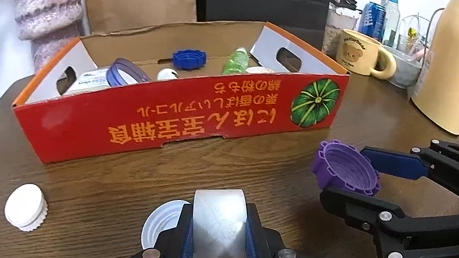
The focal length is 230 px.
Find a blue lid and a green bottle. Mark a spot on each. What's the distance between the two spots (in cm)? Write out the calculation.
Blue lid: at (187, 58), depth ≈ 33.0 cm
Green bottle: at (238, 63), depth ≈ 29.0 cm
Offset in the image plane ≈ 7.6 cm
Depth offset = 33.0 - 29.0 = 4.0 cm
Distance = √(offset in the image plane² + depth offset²) = √(7.6² + 4.0²) = 8.6 cm
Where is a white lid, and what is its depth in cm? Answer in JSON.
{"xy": [25, 206], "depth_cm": 13.4}
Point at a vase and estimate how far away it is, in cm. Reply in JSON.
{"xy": [48, 10], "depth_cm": 24.2}
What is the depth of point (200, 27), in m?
0.344
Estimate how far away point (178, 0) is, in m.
0.344
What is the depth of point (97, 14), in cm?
33.1
